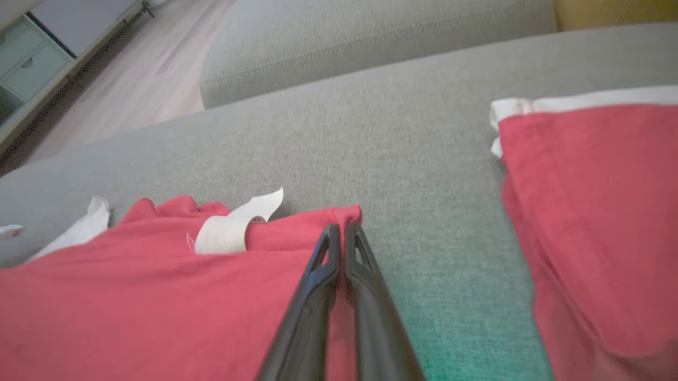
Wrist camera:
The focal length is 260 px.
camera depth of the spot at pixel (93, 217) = 207 mm
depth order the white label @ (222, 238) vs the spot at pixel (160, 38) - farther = the spot at pixel (160, 38)
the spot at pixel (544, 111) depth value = 120 mm
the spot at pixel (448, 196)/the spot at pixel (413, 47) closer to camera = the spot at pixel (448, 196)
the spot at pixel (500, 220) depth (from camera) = 123 mm
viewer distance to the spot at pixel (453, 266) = 118 mm
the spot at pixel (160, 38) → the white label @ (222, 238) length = 2413 mm
